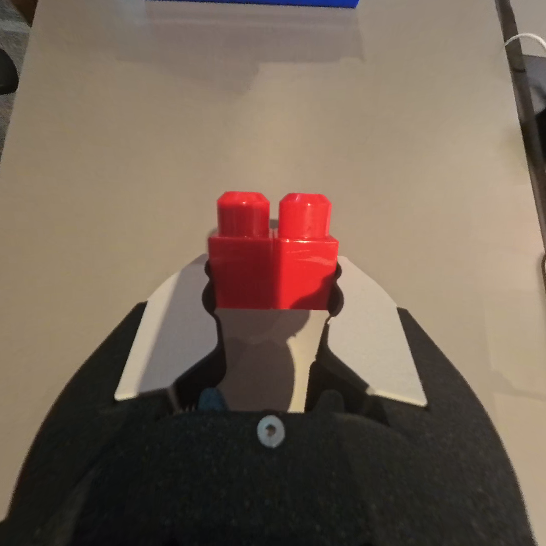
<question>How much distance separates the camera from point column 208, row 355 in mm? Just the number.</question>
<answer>69</answer>
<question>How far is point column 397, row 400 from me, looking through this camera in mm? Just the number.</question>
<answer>59</answer>
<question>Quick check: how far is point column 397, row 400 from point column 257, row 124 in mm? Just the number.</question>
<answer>284</answer>
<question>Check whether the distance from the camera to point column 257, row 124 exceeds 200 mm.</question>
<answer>Yes.</answer>
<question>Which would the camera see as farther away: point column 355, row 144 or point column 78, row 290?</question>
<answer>point column 355, row 144</answer>
